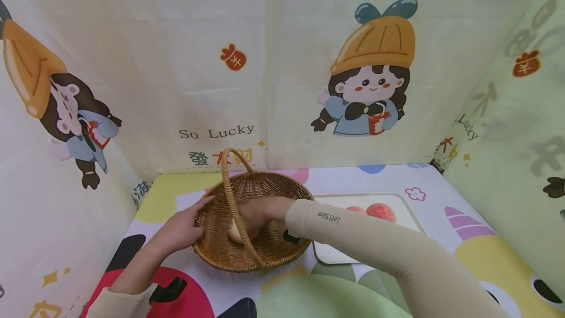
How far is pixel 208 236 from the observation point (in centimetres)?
48.6

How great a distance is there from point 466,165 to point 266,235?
64.1 cm

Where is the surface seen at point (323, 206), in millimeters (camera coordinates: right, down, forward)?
(66, 89, 338)

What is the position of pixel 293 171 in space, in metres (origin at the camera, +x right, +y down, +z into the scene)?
(0.037, 0.052, 0.733)

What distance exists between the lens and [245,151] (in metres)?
0.66

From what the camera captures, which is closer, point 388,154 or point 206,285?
point 206,285

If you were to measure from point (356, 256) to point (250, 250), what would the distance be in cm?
15.6

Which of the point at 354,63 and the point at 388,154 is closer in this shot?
the point at 354,63

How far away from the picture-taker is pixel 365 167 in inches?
29.09

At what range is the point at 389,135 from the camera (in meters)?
0.67

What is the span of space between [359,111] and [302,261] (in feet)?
1.56

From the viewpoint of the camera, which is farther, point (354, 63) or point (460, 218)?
point (460, 218)

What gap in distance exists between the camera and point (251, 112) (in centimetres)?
57.3

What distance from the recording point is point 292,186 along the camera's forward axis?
0.55 metres

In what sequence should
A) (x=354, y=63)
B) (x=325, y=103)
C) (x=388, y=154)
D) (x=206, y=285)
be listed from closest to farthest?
1. (x=206, y=285)
2. (x=354, y=63)
3. (x=325, y=103)
4. (x=388, y=154)

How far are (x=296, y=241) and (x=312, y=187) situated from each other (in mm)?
269

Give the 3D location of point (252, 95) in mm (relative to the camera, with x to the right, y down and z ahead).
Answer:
(-83, -186, 541)

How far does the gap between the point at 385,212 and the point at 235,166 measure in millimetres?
472

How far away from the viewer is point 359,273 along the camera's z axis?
1.549 feet

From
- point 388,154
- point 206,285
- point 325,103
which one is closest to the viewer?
point 206,285

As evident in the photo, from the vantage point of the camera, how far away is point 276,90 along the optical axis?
21.35 inches

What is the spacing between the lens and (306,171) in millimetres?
728

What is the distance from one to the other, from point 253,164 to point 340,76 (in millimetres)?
405
